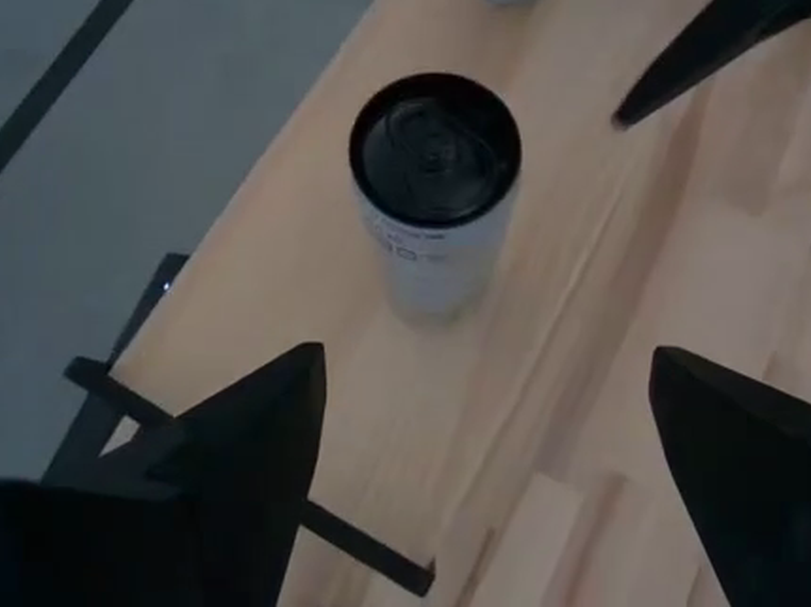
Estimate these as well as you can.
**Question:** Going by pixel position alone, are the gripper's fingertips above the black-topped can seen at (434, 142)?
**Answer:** no

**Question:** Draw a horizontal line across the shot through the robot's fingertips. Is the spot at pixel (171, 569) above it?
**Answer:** no

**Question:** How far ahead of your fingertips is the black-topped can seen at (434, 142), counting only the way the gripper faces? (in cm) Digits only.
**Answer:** 10.4

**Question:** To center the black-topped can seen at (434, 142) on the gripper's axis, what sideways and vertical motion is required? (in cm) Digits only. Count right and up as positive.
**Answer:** (-1.5, 2.8)

